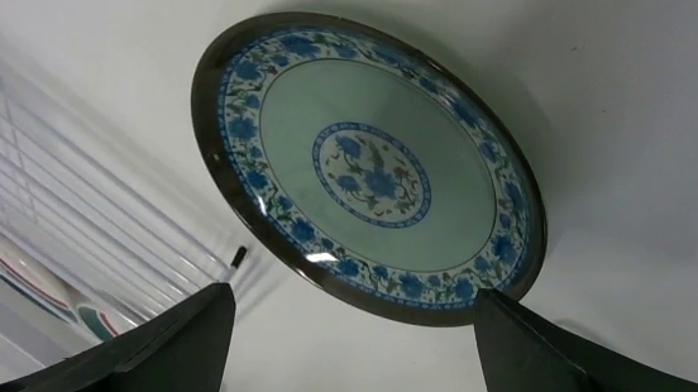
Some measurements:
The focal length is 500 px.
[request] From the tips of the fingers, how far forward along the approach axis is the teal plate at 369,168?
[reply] 65 mm
